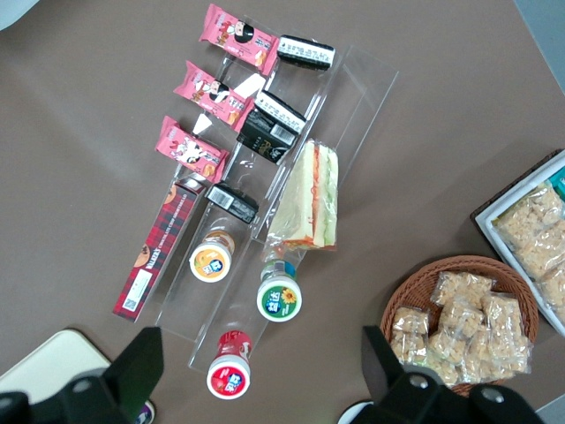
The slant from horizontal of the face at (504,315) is 15°.
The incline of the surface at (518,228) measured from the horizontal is 1°.
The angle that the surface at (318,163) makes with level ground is 47°.
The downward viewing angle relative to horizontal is 79°.
